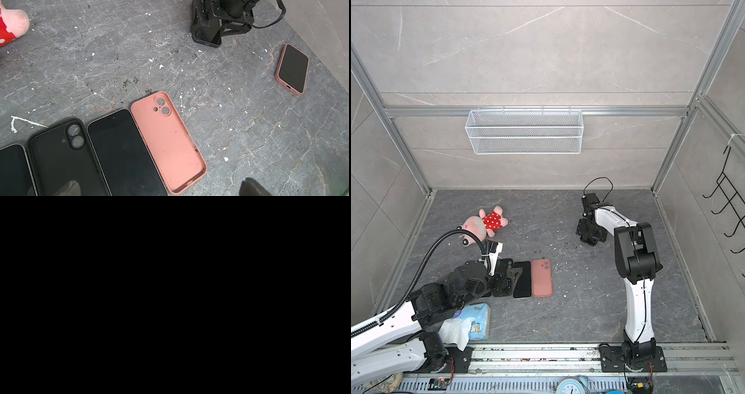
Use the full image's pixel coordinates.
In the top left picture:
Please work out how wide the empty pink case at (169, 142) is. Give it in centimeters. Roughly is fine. The empty pink case at (169, 142) is roughly 7 cm across.
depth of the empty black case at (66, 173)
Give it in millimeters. From where the picture was taken, the empty black case at (66, 173) is about 246 mm away.
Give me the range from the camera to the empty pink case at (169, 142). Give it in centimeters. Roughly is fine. Looking through the camera, the empty pink case at (169, 142) is about 31 cm away.
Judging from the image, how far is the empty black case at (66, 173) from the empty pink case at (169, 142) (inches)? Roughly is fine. In the real scene, the empty black case at (66, 173) and the empty pink case at (169, 142) are separated by 6 in, point to point.
